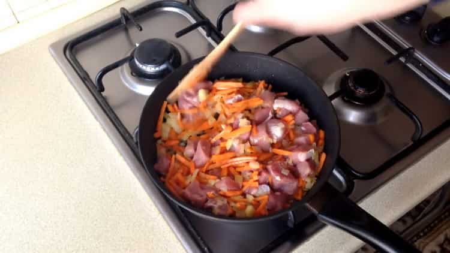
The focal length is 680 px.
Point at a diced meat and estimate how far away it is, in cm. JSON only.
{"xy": [282, 177], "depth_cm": 87.1}
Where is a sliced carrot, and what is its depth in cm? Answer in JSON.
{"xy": [160, 120], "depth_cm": 92.5}
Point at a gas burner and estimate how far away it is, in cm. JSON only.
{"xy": [359, 96], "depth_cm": 96.7}
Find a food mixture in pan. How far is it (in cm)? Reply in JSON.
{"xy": [238, 148], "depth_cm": 91.0}
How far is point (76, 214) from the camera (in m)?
0.90
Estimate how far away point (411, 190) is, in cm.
92.0
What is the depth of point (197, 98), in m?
0.95
